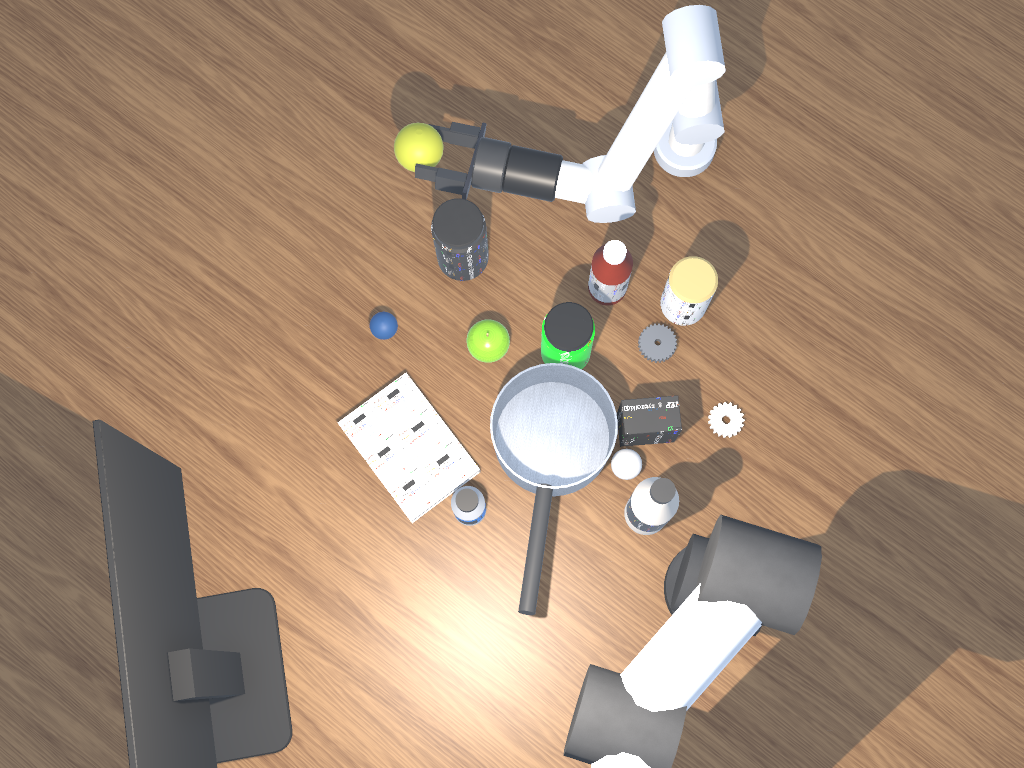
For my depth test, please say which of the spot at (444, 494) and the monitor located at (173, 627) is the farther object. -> The spot at (444, 494).
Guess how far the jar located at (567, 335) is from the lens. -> 1.71 m.
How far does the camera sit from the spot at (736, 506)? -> 1.80 m.
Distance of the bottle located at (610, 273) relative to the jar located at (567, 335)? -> 0.11 m.
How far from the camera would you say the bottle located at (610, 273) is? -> 1.74 m.
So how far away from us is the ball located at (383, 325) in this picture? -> 1.82 m.
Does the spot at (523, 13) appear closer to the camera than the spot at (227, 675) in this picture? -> No.
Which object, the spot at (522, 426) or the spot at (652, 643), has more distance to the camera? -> The spot at (522, 426).
